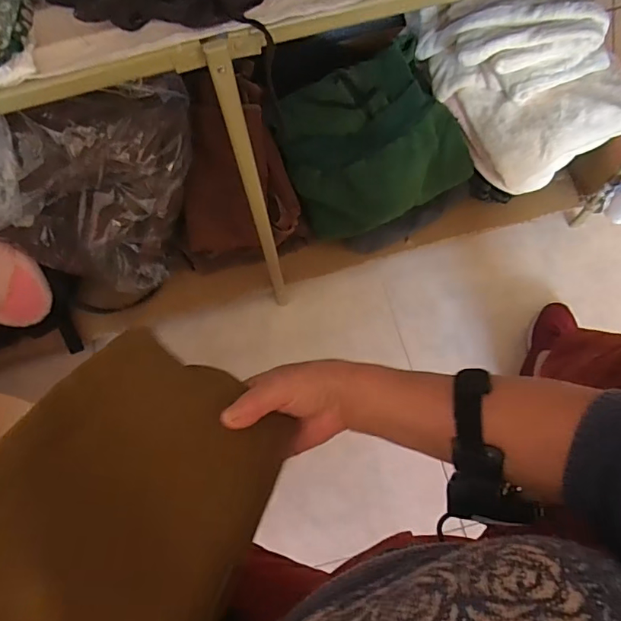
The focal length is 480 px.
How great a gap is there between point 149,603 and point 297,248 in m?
0.67

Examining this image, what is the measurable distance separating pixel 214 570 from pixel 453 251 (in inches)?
29.35

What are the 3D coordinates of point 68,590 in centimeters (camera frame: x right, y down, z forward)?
(-14.5, 16.8, 28.7)

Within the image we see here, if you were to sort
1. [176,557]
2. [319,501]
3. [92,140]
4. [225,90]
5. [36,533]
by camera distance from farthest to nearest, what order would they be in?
[319,501] → [92,140] → [225,90] → [176,557] → [36,533]

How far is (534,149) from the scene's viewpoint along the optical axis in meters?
0.77

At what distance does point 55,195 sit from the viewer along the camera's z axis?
28.44 inches

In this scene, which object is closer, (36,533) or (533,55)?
(36,533)

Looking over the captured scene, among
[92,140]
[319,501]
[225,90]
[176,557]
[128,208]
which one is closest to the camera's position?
[176,557]

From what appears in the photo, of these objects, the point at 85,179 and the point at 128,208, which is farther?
the point at 128,208

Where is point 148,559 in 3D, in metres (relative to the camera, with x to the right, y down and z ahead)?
(-0.110, 0.168, 0.323)

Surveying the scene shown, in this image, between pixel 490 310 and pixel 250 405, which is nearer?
pixel 250 405

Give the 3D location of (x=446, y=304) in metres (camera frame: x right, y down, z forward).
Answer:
(0.266, -0.013, 0.939)

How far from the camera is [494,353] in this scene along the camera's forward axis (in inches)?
35.00

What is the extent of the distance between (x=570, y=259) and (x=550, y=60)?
39.9 cm

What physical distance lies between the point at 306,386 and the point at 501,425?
5.67 inches

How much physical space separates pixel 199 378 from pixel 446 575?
234 mm

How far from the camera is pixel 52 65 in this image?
1.389ft

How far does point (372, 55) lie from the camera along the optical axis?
0.86 metres

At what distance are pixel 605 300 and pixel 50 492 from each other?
974 millimetres

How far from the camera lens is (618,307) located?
0.91m

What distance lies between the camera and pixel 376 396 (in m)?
0.38

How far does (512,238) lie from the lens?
988 mm

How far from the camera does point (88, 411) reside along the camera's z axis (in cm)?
34.2
